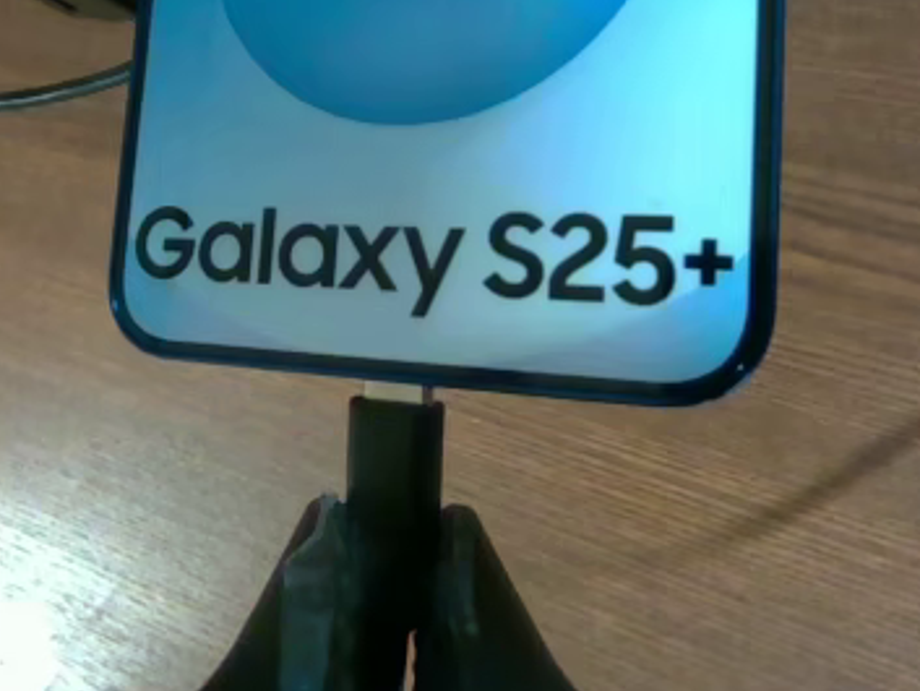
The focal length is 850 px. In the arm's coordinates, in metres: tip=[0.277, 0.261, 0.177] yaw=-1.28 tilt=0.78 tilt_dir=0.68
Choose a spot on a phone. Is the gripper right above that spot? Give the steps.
Phone: pixel (454, 160)
Spot straight below the gripper: (626, 502)
Gap right in the image ≈ 0.011 m, after correcting for the viewing angle (in raw pixels, the point is left of the landing spot)
Gap up in the image ≈ 0.041 m
Image right, in the arm's axes = (cos(yaw), sin(yaw)) = (cos(-1.28), sin(-1.28)) = (0.287, -0.958)
Image up, in the arm's axes = (-sin(yaw), cos(yaw)) = (0.958, 0.287)
Move = gap right × image right + gap up × image up = 0.011 × (0.287, -0.958) + 0.041 × (0.958, 0.287) = (0.042, 0.001) m
Target = tip + move = (0.277, 0.261) + (0.042, 0.001) = (0.319, 0.262) m
Length of the move = √(0.042² + 0.001²) = 0.042 m
Lined up (within 0.02 m)? 0.042 ≥ 0.02, so no
